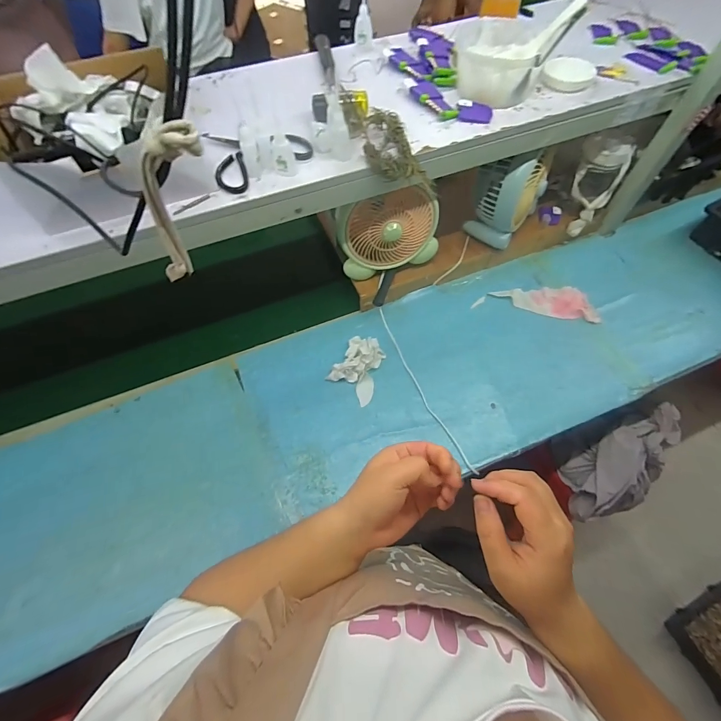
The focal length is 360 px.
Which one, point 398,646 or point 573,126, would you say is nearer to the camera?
point 398,646

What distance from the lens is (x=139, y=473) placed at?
2.358ft

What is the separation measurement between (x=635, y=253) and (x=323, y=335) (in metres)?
0.852

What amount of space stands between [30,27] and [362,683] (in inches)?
87.40

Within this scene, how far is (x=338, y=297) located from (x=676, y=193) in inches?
39.62

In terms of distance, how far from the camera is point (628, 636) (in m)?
1.202

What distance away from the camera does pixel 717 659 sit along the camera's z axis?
108.6 centimetres

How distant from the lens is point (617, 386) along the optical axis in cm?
80.2

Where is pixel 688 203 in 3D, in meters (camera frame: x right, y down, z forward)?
(0.887, -0.423, 0.976)

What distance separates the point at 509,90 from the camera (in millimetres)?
616

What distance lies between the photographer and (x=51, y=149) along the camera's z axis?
17.40 inches

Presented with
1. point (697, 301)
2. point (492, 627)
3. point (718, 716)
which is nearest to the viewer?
point (492, 627)

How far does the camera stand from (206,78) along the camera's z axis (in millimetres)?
696

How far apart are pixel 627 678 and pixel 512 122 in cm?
75.1

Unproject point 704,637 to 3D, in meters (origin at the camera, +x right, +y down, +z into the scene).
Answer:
(1.061, 0.852, 1.114)

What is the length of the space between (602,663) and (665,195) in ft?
3.762

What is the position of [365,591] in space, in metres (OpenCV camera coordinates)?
(0.004, 0.185, 0.290)

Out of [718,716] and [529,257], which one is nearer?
[529,257]

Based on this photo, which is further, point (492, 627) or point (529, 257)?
point (529, 257)

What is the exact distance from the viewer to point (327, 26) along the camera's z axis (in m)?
2.117

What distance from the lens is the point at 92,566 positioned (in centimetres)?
63.4

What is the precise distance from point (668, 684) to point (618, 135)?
5.231ft

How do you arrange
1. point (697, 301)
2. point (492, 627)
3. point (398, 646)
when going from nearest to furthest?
point (398, 646) → point (492, 627) → point (697, 301)
